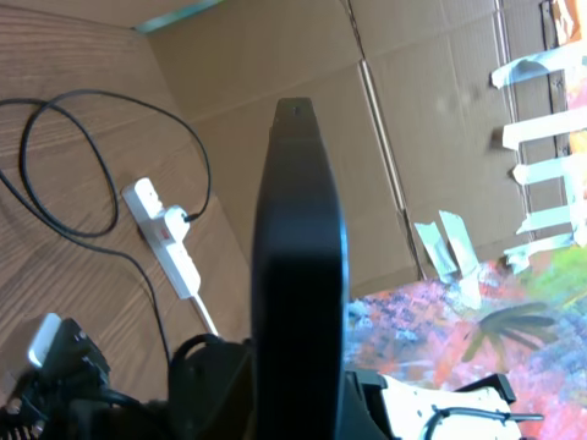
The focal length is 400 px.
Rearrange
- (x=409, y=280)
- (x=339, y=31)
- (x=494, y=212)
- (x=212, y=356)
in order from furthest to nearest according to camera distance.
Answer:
(x=409, y=280)
(x=494, y=212)
(x=339, y=31)
(x=212, y=356)

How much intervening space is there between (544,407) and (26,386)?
155.5cm

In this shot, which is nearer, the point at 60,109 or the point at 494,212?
the point at 60,109

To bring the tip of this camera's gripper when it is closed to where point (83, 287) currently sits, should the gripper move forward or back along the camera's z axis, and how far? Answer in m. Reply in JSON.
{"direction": "forward", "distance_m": 0.354}

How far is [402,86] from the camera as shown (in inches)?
35.56

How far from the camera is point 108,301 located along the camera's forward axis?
484 mm

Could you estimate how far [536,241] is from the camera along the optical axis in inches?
41.49

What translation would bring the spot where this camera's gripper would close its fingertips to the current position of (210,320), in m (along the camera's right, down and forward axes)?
(-0.148, 0.147, 0.620)

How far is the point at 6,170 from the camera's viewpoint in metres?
0.397

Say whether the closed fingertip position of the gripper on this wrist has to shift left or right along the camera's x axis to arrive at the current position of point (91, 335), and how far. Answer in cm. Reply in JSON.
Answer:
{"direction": "left", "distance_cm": 22.3}

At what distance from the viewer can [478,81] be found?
897 mm

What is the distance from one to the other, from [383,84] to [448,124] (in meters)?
0.183

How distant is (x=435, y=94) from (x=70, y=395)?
0.913 meters

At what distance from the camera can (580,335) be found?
1175 millimetres

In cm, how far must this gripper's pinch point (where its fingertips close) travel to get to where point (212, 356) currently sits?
13.6

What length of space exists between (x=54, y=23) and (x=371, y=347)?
3.570 feet

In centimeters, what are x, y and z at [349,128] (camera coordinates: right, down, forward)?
(13.2, -21.6, 94.3)

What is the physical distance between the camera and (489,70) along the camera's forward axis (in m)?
0.889

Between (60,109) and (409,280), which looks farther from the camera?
(409,280)

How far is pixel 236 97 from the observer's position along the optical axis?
922 mm

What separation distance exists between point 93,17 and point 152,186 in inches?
11.78

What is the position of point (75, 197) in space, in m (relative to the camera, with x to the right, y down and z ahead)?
(-0.266, -0.028, 0.483)

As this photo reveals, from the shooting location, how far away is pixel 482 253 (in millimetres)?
1069

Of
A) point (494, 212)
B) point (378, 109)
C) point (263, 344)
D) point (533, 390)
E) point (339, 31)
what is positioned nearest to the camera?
point (263, 344)

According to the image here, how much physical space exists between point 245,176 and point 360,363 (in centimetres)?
68.5

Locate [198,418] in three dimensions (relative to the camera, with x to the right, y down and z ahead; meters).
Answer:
(-0.046, 0.097, 0.193)

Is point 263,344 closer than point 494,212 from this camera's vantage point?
Yes
